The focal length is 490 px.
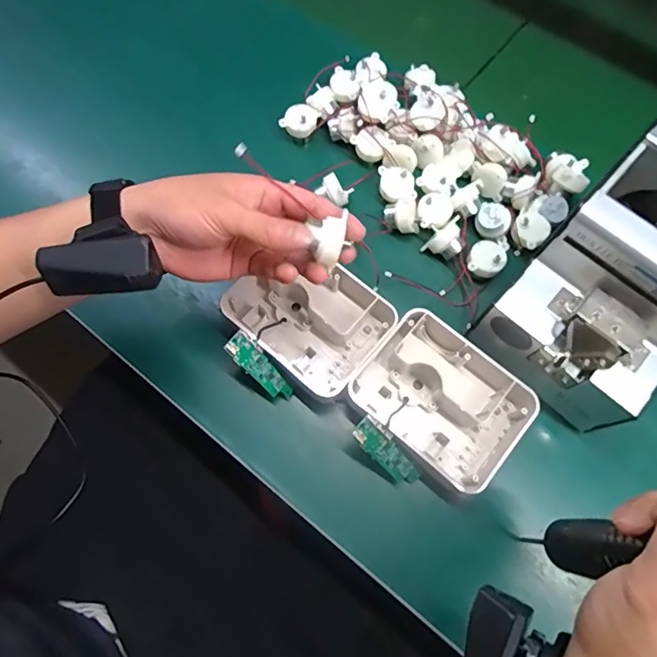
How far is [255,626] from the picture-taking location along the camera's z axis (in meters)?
0.451

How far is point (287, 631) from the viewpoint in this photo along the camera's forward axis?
0.449 m

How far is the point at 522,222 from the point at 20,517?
543 mm

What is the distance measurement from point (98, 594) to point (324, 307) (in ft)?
1.085

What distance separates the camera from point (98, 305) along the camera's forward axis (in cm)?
42.7

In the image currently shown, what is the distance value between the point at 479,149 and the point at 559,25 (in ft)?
0.959

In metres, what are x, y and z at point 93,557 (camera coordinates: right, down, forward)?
(-0.218, 0.212, 0.452)

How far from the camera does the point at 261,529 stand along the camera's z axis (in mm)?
492

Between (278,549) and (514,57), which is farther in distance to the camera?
(514,57)

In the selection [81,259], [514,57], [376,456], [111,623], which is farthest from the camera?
[514,57]

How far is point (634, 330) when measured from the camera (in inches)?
13.53

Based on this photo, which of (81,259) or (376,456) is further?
(376,456)

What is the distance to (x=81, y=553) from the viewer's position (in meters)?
0.450

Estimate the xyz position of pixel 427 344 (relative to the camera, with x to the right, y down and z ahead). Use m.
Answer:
(0.088, 0.014, 0.439)

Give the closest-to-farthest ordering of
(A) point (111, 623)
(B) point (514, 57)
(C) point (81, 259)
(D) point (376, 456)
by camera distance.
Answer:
(C) point (81, 259) → (D) point (376, 456) → (A) point (111, 623) → (B) point (514, 57)

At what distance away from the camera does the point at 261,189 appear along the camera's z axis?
343 millimetres

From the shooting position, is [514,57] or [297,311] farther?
[514,57]

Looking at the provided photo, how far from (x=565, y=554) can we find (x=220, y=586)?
1.014 ft

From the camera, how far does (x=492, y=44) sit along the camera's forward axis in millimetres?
591

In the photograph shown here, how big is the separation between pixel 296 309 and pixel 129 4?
0.578 metres

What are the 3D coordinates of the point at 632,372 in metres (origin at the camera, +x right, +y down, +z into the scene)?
(0.217, 0.031, 0.361)

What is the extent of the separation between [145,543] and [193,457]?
0.089m

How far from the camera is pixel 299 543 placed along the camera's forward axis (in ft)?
1.594
